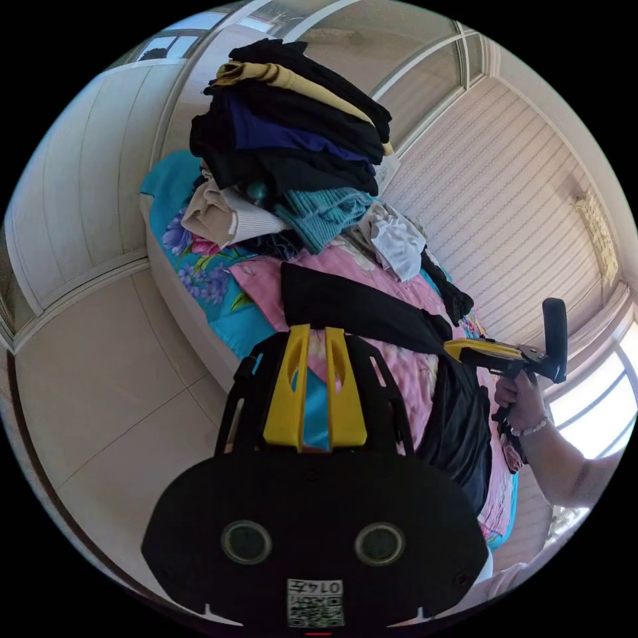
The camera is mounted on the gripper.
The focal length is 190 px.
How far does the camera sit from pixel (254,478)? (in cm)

4.3

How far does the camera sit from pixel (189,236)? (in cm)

28.4

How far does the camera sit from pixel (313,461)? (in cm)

4.8

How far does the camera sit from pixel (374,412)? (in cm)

6.9

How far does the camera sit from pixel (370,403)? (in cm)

7.2

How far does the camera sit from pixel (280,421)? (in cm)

6.5

